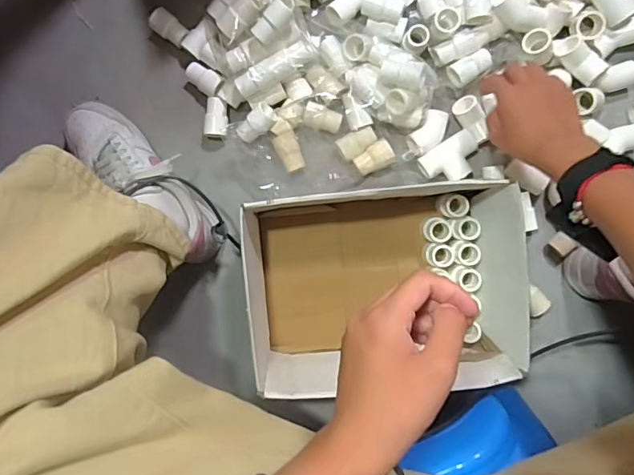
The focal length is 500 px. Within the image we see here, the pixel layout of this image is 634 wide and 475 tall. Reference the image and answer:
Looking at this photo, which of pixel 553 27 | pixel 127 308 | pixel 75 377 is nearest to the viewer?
pixel 75 377

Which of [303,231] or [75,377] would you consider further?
[303,231]

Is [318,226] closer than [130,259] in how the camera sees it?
No

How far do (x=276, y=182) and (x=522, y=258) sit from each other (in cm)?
31.1

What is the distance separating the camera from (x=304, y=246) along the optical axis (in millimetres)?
663

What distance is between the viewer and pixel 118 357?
1.206 feet

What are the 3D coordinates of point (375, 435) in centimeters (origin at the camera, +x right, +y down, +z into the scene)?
(3.2, 10.9, 28.3)

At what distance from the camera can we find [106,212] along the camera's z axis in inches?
18.58

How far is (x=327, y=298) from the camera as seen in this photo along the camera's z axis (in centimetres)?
67.3

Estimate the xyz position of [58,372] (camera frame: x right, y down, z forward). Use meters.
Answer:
(-0.174, 0.090, 0.328)

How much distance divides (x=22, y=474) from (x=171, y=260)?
0.298 meters

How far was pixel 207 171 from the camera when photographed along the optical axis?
66.0cm

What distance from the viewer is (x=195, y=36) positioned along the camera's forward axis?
2.050 ft

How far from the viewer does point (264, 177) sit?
0.662 meters

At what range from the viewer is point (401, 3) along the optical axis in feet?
1.959

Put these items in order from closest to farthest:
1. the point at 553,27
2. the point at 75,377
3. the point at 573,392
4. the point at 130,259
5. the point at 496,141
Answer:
1. the point at 75,377
2. the point at 130,259
3. the point at 496,141
4. the point at 553,27
5. the point at 573,392

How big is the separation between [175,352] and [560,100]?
0.555m

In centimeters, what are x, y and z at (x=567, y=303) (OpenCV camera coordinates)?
(32.9, 8.6, 67.9)

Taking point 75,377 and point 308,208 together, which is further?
point 308,208

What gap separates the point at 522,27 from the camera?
60.6cm

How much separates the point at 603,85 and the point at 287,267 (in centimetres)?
45.2

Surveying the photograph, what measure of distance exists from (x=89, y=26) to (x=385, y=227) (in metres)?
0.485

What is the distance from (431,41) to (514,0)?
0.336 ft
